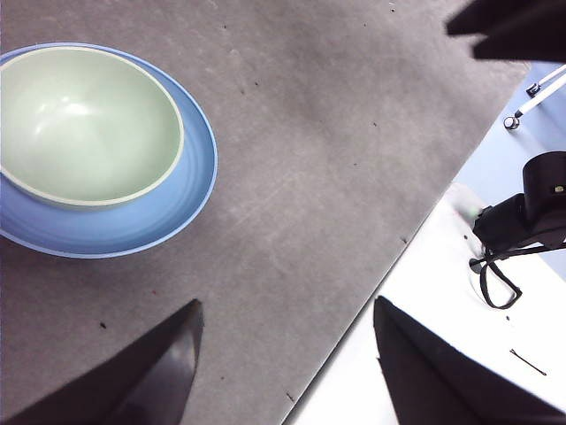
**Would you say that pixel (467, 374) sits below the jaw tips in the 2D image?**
Yes

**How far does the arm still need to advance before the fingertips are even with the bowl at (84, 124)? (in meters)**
0.218 metres

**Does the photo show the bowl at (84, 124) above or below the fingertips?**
Above

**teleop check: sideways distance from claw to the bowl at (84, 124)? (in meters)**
Left 0.163 metres

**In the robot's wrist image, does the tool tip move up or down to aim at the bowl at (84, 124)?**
Up

